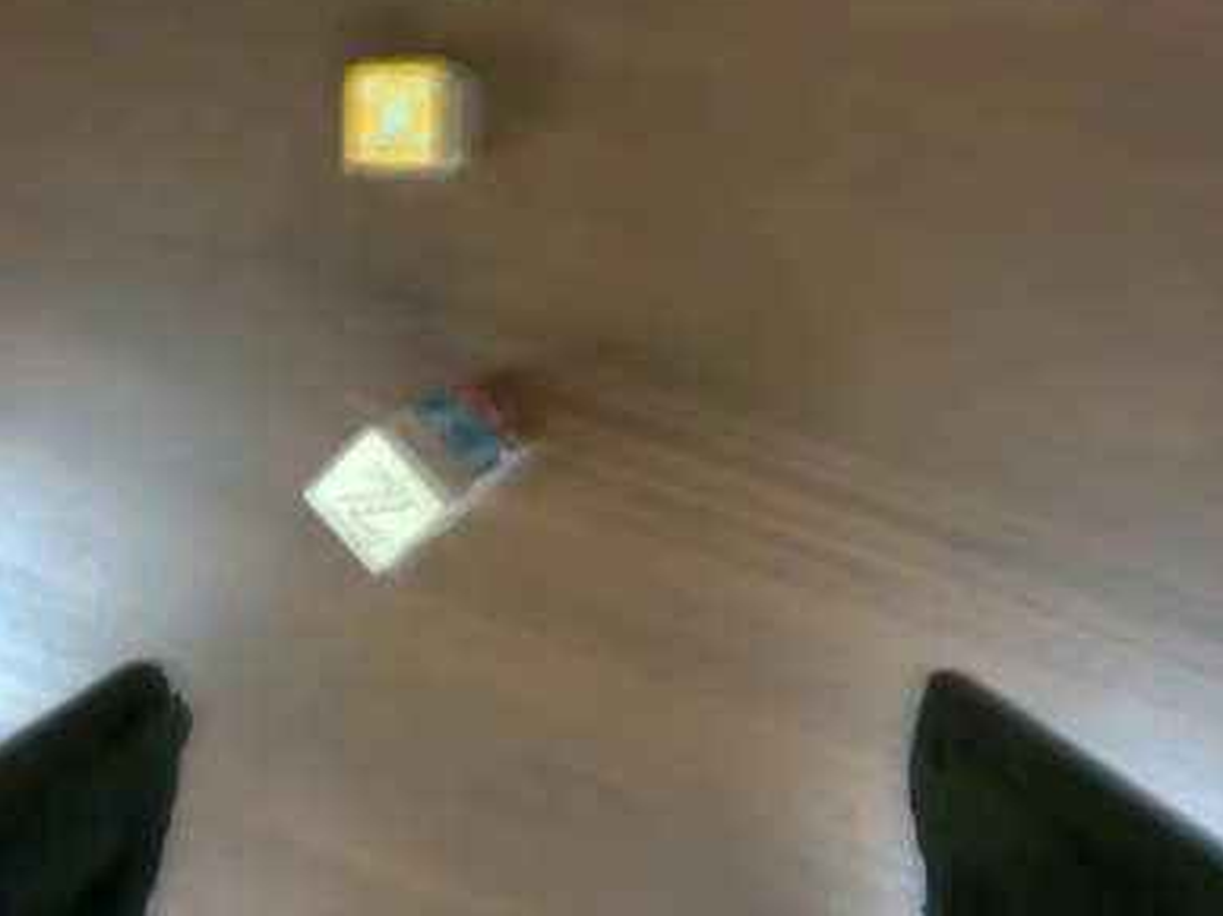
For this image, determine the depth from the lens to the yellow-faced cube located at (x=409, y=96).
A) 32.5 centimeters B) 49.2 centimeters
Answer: A
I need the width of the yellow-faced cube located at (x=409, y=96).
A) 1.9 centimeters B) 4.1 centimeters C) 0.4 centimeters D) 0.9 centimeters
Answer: B
